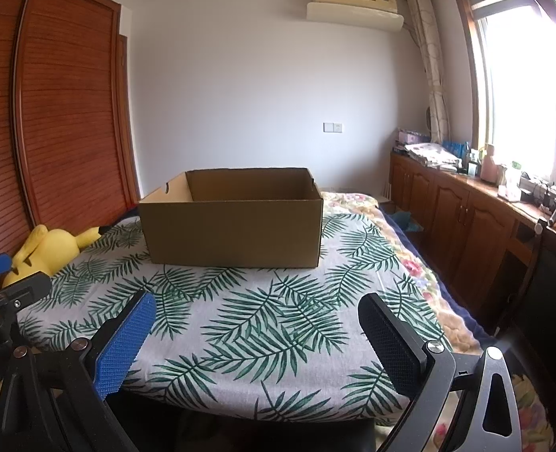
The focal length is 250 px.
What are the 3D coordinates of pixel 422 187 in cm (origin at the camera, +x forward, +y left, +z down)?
(162.4, -111.2, -28.5)

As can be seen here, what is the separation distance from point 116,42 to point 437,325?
5.942ft

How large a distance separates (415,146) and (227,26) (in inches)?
76.43

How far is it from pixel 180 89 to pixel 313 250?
2.215 meters

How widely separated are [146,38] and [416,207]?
2.941m

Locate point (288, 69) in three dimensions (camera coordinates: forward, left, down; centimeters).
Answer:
(184.9, -11.7, -137.9)

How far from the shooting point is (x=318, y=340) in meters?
0.271

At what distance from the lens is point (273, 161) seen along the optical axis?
221.2cm

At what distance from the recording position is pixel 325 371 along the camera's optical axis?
0.228 meters

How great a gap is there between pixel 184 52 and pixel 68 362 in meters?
2.501

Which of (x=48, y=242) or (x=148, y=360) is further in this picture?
(x=48, y=242)

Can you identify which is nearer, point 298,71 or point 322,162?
point 298,71

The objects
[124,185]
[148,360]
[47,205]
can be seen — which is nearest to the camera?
[148,360]

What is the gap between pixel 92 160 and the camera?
94.8 centimetres

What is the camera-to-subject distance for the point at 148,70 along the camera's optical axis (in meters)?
1.792

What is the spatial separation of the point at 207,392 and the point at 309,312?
0.170 metres

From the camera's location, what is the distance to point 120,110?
1.114m

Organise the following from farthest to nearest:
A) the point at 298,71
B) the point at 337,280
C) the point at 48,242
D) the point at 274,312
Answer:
the point at 298,71
the point at 48,242
the point at 337,280
the point at 274,312

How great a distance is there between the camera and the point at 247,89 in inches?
75.81

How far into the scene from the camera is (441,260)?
140.2 centimetres

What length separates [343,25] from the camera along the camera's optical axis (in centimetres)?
163.9

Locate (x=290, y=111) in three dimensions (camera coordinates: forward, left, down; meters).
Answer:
(2.018, -0.130, -1.016)
